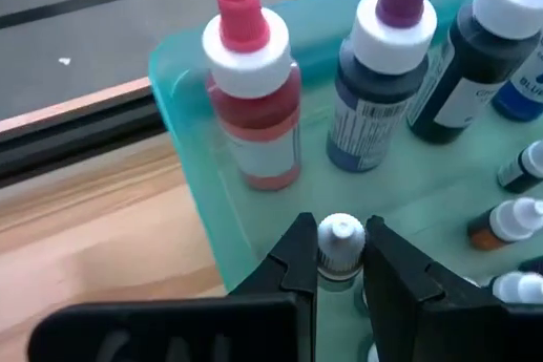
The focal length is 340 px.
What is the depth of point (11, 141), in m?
0.180
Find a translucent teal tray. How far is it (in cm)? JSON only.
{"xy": [432, 188], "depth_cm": 19.0}
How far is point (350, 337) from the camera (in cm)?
16.0
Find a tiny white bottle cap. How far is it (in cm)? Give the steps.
Pixel: (340, 227)
Edge pixels: (341, 213), (341, 280)
Size in pixels = 280 - 213 = 67 px
Physical size ≈ 2.0 cm
Depth = focal length × physical size / size in pixels = 340 × 2.0 / 67 = 10.1 cm
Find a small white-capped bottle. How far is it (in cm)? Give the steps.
Pixel: (508, 224)
Edge pixels: (502, 202), (515, 241)
Size in pixels = √((515 - 502)² + (241 - 202)²) = 41 px
Physical size ≈ 1.8 cm
Depth = focal length × physical size / size in pixels = 340 × 1.8 / 41 = 14.9 cm
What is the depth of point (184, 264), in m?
0.170
